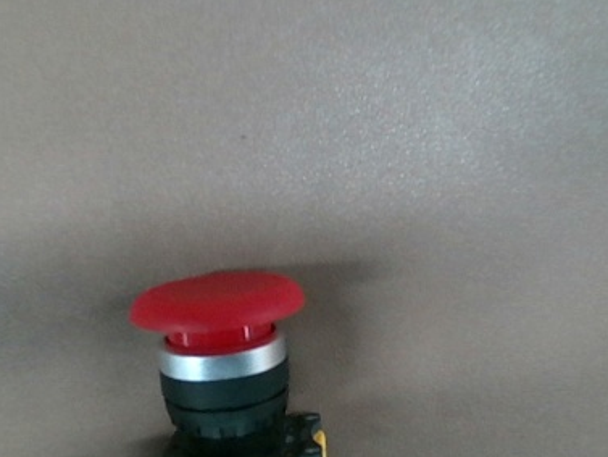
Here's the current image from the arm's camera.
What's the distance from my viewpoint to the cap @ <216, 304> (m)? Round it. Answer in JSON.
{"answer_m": 0.14}
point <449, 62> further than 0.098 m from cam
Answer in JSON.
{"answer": true}
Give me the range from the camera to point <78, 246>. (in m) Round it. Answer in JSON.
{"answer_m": 0.16}
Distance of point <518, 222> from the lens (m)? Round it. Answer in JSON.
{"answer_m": 0.16}
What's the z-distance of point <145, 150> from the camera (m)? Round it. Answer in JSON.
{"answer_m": 0.15}
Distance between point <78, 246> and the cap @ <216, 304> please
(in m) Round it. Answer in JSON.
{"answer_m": 0.04}
